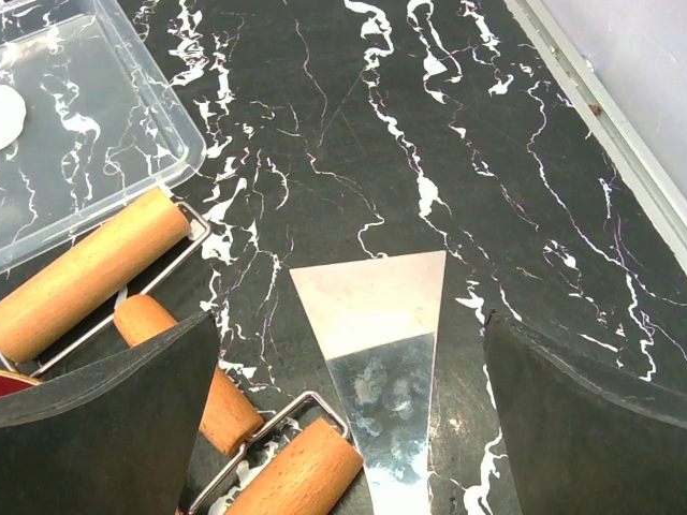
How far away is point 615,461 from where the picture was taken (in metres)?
0.07

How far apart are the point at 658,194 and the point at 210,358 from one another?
0.27 m

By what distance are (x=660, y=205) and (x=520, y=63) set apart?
13.0cm

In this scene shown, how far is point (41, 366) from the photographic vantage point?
0.770 feet

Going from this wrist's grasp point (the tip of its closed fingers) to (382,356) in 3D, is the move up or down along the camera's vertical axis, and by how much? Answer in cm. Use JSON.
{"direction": "down", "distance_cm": 2.8}

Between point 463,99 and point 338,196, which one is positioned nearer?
point 338,196

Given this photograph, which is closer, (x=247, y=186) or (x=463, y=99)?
(x=247, y=186)

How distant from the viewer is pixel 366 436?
206mm

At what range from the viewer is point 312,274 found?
0.25m

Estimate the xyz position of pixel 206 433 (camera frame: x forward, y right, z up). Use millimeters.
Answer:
(193, -57, -73)

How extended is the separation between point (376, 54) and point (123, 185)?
0.632 feet

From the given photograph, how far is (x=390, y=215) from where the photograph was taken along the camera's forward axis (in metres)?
0.26

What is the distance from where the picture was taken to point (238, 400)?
7.79 inches

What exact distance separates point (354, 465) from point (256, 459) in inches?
1.93

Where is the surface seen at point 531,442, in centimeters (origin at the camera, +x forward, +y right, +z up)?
(10.6, 4.4, -4.3)

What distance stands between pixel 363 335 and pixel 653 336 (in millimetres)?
139

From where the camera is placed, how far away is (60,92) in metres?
0.34

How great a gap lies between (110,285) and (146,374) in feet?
0.53

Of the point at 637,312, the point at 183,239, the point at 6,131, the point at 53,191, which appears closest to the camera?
the point at 637,312

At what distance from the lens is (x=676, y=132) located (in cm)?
28.0

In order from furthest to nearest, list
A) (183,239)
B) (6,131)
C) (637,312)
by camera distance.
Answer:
(6,131)
(183,239)
(637,312)

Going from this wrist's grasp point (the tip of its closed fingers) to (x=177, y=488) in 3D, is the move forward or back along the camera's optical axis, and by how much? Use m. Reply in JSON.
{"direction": "back", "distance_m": 0.033}

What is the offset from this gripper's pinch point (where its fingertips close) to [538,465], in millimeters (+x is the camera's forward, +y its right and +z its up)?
(-47, 48, -28)

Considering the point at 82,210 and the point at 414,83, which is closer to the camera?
the point at 82,210

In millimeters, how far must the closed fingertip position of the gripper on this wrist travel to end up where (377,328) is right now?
85

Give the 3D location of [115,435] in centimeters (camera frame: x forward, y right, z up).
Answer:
(8.7, -4.2, -3.3)

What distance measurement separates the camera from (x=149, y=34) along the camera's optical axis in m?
0.36
